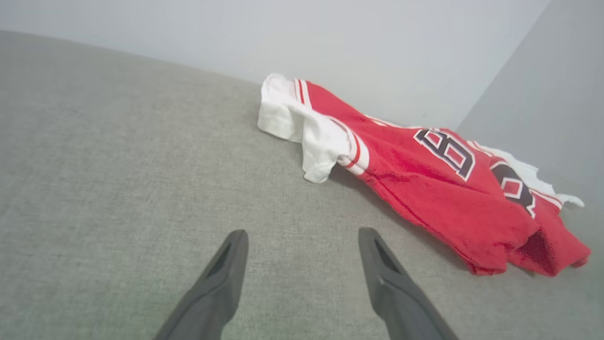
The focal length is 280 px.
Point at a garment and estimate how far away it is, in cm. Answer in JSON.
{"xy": [450, 185], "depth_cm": 22.2}
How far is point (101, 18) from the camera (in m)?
0.434
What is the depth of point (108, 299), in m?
0.139
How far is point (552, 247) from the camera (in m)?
0.223
